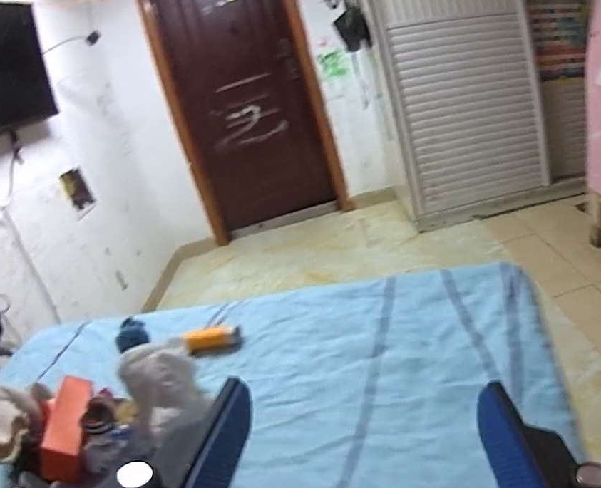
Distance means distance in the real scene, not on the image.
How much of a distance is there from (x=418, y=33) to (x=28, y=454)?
205.0 cm

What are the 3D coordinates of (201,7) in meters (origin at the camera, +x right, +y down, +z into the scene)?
(-0.651, -1.461, 2.392)

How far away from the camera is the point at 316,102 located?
2531mm

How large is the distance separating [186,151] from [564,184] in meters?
2.209

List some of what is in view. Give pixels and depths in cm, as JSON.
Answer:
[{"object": "brown door", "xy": [242, 85], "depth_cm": 258.0}, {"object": "orange box", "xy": [67, 424], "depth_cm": 22.9}]

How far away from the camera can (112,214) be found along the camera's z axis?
7.045 feet

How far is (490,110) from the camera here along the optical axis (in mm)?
1930

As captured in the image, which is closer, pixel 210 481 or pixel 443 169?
pixel 210 481

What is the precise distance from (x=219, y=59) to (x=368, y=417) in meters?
2.653

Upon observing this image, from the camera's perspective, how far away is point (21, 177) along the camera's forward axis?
4.799 feet

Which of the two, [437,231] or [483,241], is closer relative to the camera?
[483,241]

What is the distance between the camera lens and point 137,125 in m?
2.564

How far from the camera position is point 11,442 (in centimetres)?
22.8

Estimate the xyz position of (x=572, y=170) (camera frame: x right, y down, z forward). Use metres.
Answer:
(1.472, -0.441, 2.065)

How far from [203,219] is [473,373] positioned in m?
2.710

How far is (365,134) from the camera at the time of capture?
2.602 meters

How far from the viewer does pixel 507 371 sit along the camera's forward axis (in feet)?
0.757

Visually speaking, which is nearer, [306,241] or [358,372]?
[358,372]
